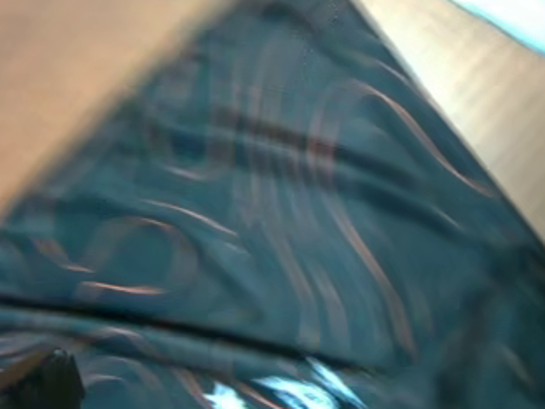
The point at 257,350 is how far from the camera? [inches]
Approximately 12.1 in.

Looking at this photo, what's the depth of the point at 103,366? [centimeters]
Approximately 33.8 cm.

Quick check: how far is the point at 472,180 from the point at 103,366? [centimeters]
Approximately 22.8 cm.

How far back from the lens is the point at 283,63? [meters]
Approximately 0.290 m.

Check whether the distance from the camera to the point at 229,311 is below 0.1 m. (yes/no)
No.

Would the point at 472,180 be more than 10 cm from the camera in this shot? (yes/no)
Yes.

